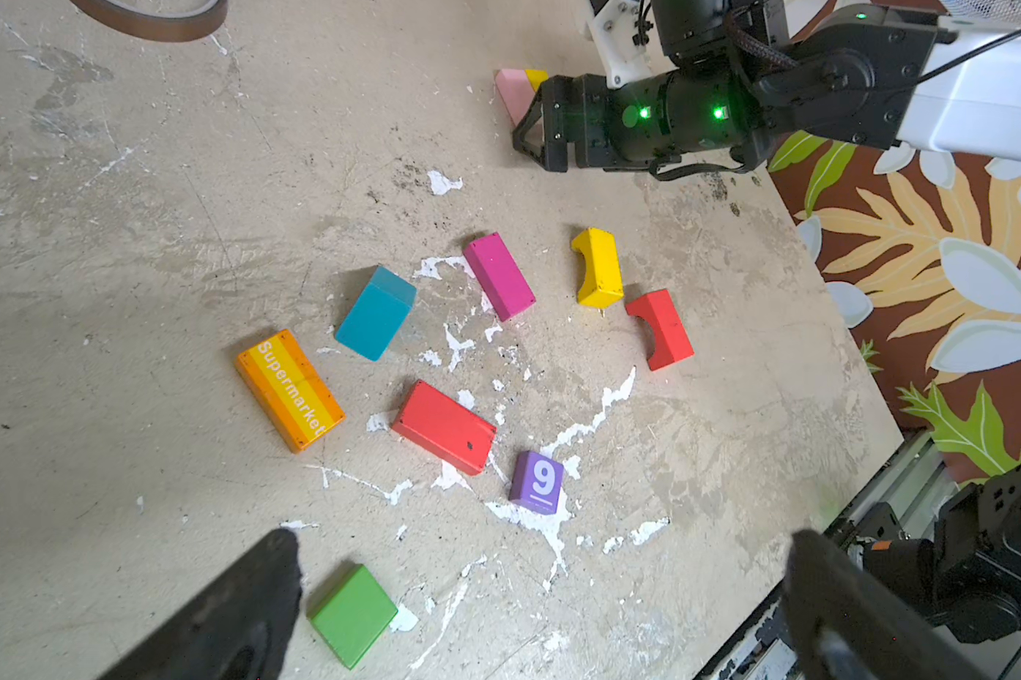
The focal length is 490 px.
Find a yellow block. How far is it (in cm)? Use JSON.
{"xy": [299, 404], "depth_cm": 26.2}
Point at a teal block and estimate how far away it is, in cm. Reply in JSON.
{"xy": [381, 309], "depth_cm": 30.2}
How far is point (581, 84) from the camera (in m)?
0.375
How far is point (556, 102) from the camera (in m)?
0.379
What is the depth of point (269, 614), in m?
0.085
